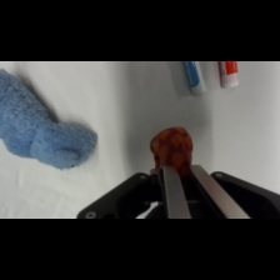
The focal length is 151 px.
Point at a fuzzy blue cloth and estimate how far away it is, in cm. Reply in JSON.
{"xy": [44, 131], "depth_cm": 17.8}
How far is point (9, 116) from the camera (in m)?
0.16
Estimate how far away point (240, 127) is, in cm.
21.9
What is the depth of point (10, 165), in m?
0.24
